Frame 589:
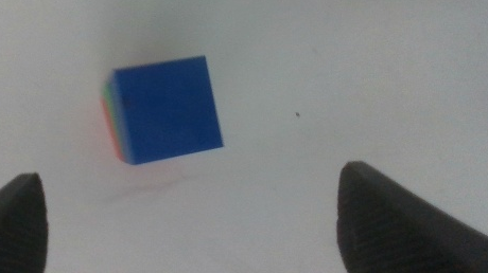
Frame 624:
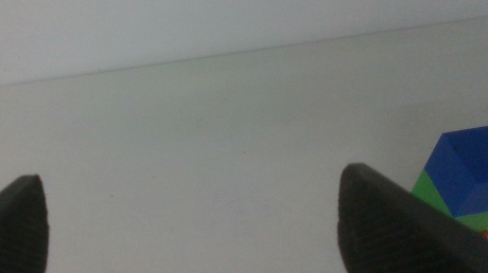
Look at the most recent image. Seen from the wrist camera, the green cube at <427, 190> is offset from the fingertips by 22.0 cm to the right.
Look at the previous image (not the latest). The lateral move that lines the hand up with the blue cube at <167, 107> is 1.1 cm to the left.
